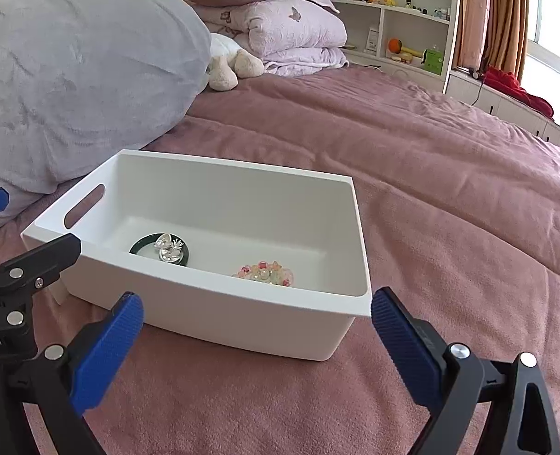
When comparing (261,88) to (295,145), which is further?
(261,88)

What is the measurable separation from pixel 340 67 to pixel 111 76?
113.7 centimetres

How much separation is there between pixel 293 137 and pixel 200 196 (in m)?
0.276

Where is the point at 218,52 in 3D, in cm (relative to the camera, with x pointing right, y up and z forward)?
(-18.2, 53.9, 73.4)

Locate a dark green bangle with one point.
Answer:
(136,247)

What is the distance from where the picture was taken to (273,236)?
34.8cm

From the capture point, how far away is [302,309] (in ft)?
0.542

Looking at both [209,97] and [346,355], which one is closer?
[346,355]

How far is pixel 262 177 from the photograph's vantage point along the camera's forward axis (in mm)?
307

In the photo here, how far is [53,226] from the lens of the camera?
212 mm

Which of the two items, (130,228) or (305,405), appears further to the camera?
(130,228)

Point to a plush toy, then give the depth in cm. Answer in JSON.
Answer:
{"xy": [231, 70], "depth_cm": 73.4}

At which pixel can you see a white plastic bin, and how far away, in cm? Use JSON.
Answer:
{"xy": [240, 318], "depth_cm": 19.2}

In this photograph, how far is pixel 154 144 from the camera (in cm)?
52.4

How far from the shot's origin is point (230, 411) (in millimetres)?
184

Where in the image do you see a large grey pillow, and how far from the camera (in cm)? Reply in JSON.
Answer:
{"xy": [47, 79], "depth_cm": 22.7}

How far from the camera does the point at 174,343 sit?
22.8 cm

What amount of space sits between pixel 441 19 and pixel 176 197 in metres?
1.449

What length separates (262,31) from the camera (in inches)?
29.88

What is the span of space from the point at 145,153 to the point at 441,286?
39.1 centimetres

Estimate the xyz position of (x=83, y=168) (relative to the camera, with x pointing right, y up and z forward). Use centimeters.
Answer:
(-32.5, 9.5, 37.9)
